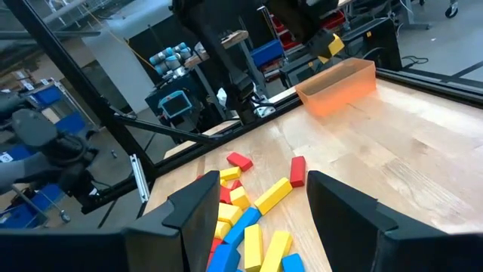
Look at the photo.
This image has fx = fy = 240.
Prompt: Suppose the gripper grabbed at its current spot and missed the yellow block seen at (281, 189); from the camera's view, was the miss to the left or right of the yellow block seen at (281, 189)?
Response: left

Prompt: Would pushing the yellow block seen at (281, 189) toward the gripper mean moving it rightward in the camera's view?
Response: no

